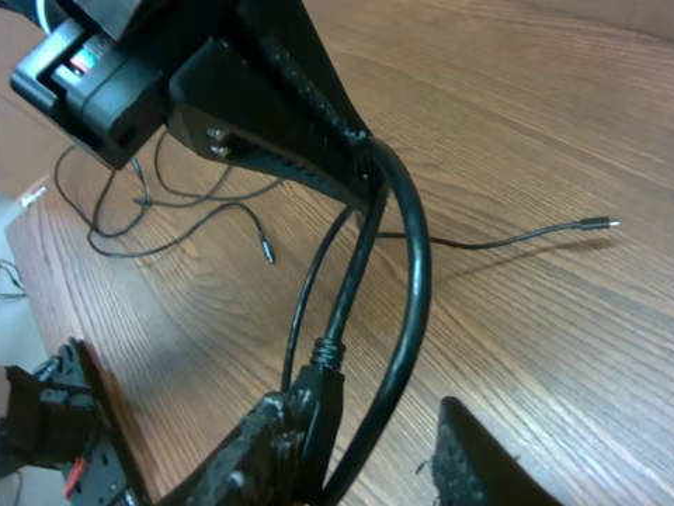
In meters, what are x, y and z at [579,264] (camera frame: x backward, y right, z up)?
(-0.409, 0.227, -0.011)

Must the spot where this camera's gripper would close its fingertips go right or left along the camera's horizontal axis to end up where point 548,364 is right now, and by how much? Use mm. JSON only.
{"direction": "right", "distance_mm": 178}

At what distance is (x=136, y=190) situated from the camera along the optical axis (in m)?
0.78

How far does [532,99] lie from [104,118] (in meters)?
0.50

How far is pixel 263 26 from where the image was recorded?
13.7cm

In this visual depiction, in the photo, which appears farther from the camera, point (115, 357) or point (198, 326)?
point (115, 357)

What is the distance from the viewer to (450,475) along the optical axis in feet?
0.26

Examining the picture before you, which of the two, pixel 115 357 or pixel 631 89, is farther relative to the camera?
pixel 115 357

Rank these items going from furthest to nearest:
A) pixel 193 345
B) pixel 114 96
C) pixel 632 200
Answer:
pixel 193 345, pixel 632 200, pixel 114 96

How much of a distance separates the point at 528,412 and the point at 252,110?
352mm

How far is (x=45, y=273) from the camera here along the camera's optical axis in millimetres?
785

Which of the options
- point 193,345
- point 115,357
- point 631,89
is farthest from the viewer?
point 115,357

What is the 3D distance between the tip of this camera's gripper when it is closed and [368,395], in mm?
369

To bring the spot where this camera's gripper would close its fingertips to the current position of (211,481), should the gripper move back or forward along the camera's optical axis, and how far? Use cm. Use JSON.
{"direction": "back", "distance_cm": 3.3}

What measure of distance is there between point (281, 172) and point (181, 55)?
59 mm

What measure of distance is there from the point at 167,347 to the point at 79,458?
14.8 centimetres

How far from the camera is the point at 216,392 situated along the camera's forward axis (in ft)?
1.74

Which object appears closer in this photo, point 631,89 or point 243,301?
point 631,89

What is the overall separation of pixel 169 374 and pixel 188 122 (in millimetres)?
488

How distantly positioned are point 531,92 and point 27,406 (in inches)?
24.96

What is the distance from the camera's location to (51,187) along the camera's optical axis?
2.969ft

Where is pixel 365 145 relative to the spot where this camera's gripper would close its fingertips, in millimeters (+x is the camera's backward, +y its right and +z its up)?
(-63, 3, 72)

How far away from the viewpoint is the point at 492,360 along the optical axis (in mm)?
408

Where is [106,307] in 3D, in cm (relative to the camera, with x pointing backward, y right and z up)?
(-68.0, -33.1, -7.8)

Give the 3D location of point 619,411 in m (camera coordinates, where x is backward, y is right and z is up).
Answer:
(-0.347, 0.227, -0.127)

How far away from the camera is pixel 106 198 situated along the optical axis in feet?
2.64

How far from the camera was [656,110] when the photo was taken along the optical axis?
43.8 centimetres
